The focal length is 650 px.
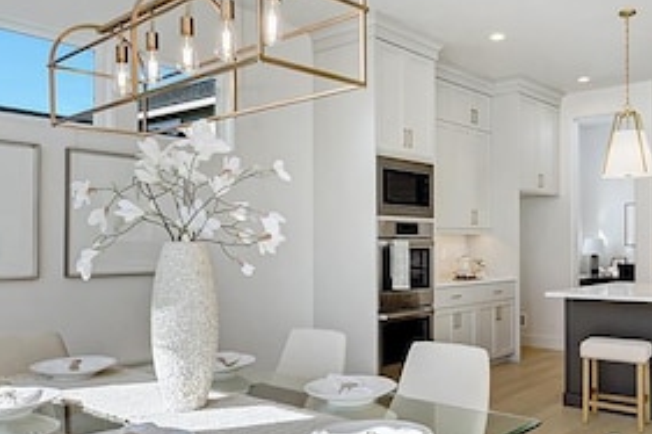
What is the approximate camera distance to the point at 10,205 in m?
3.75

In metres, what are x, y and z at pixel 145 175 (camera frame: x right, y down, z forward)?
(-0.53, -0.12, 2.05)

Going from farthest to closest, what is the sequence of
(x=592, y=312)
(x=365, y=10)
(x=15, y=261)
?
(x=592, y=312), (x=15, y=261), (x=365, y=10)

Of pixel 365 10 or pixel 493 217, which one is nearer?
pixel 365 10

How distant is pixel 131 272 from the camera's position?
4213 millimetres

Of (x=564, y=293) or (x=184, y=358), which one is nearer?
(x=184, y=358)

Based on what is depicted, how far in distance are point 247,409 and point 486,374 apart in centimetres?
85

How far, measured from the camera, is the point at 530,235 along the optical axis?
7.02 m

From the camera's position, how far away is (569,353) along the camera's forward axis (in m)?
4.64

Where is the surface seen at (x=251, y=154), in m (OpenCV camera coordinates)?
(-0.50, -0.44, 4.81)

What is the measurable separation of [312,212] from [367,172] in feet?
1.90

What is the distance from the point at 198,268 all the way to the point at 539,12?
3.54 meters

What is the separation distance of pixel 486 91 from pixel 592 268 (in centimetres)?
404

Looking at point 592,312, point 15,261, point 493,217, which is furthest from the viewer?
point 493,217

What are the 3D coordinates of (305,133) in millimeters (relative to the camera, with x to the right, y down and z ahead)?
(-122, -619, 4993)

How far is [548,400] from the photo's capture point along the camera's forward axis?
4.75 m

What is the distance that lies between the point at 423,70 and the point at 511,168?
1620mm

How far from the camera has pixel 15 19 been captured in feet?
12.6

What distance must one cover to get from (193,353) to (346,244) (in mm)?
2781

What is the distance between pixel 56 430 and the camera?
1.99 m

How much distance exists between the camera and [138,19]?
2.19 m

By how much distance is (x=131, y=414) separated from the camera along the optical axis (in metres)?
2.07
